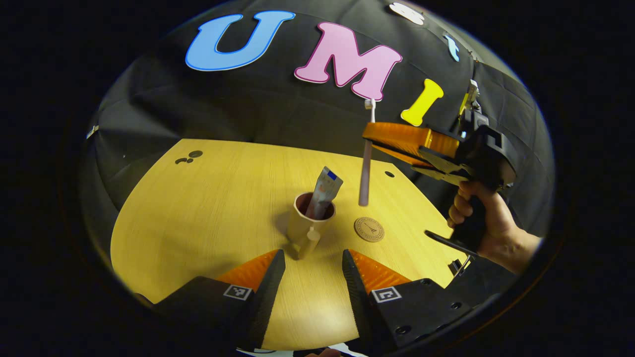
Find the distance between the toothpaste tube at (x=325, y=194) and the camera. Answer in a sentence.
Answer: That's 25.9 cm.
What is the Euclidean distance between the tan cup at (x=303, y=225) and the toothpaste tube at (x=325, y=194)? Tell me briefly.
Answer: Best guess: 6.9 cm.
Can you measure the wooden table at (x=198, y=213) to the round coaster at (x=369, y=229)? Tell me briefly.
Answer: Straight line: 41.8 cm.
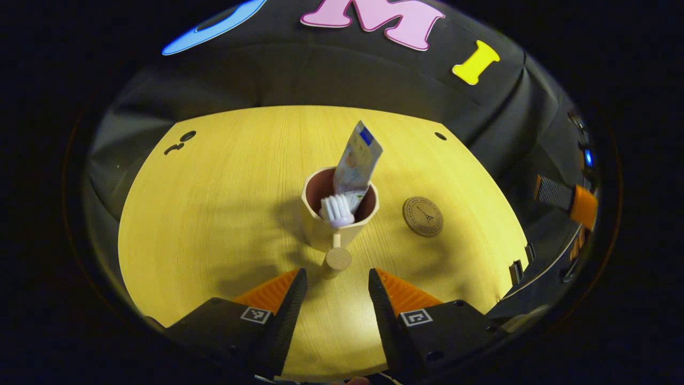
Find the distance between point (x=266, y=168) and the camera. Answer in a sentence.
Answer: That's 28.5 cm.
What is the Euclidean distance between the beige cup at (x=331, y=231) and point (x=266, y=168)? Tell me briefly.
Answer: Best guess: 20.7 cm.
Can you measure the yellow wooden table at (x=214, y=214) to the round brown coaster at (x=422, y=216)? Tell me briefly.
Answer: Straight line: 36.2 cm.
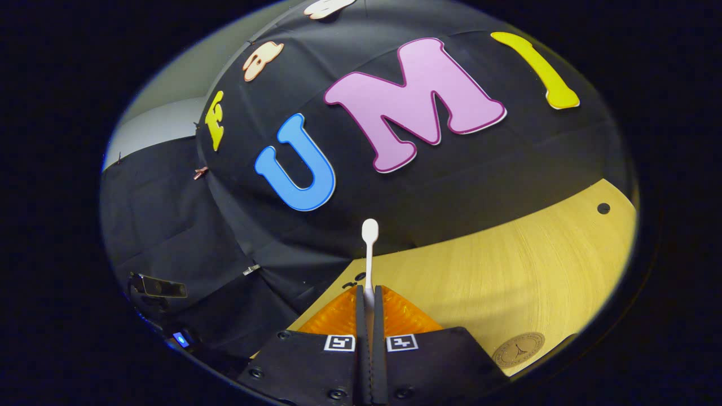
Find the distance between the table at (x=507, y=265) and the camera. Answer in a sentence.
Answer: That's 29.7 cm.
What is the Euclidean distance between point (x=419, y=272) and the table at (x=507, y=265)? Tell me briefly.
Answer: Best guess: 26.3 cm.
Can you measure point (x=387, y=335) to point (x=343, y=208)? Tell me briefly.
Answer: Straight line: 54.3 cm.
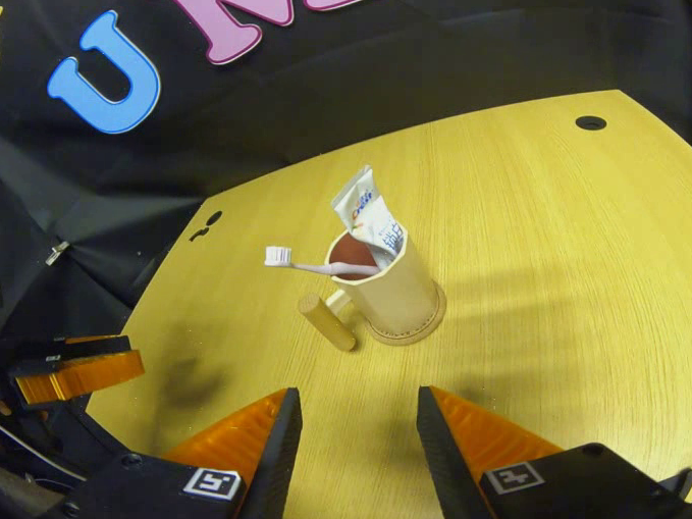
Find the distance between point (x=524, y=234) and the camera. Answer in a sentence.
Answer: That's 33.8 cm.
What is the Euclidean distance between the cup at (x=397, y=292) and the toothpaste at (x=369, y=213)? Tell me briefly.
Answer: Best guess: 8.2 cm.
Can you measure the counter at (x=604, y=305) to the round coaster at (x=425, y=322)? Tell me briefly.
Answer: Straight line: 18.7 cm.
